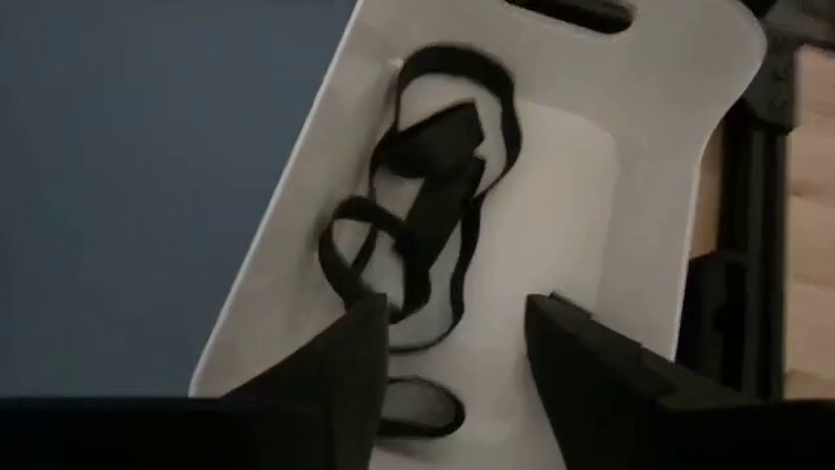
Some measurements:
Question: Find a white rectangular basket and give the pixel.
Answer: 654,90

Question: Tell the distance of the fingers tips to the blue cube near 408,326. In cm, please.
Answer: I can't find the blue cube in this picture.

